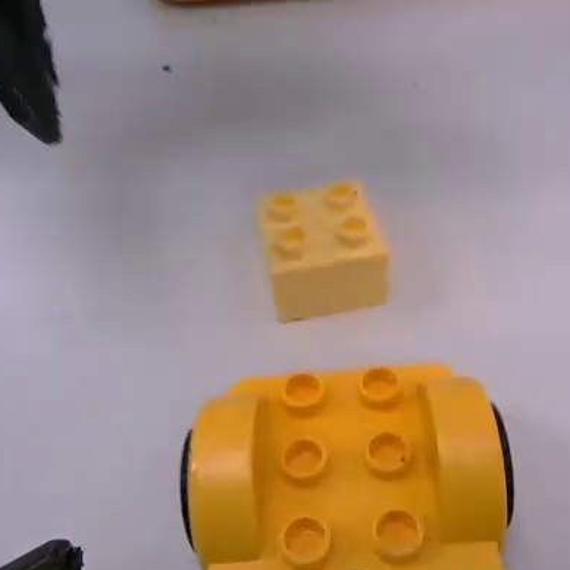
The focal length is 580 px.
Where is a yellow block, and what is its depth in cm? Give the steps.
Location: (348, 500)
Edge pixels: (199, 555), (502, 533)
Apparent size = sqrt((502 - 199)^2 + (555 - 533)^2) = 304 px
Real size ≈ 5.4 cm
Distance = focal length * real size / apparent size = 580 * 5.4 / 304 = 10.3 cm
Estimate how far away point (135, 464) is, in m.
0.138
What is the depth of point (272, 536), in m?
0.104
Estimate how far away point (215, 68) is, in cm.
27.2
